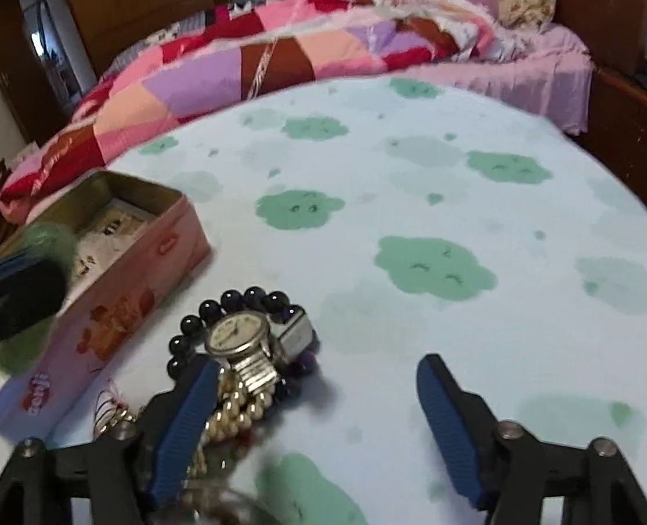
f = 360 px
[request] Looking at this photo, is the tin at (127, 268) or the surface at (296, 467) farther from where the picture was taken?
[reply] I'd go with the tin at (127, 268).
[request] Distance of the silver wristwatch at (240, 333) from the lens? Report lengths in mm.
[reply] Its depth is about 170 mm.
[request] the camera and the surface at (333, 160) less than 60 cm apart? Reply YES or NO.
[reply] YES.
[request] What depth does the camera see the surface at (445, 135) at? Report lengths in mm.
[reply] Roughly 287 mm.
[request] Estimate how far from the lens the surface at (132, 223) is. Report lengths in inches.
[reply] Looks like 10.8 in.
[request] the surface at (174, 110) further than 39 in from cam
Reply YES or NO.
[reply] NO.
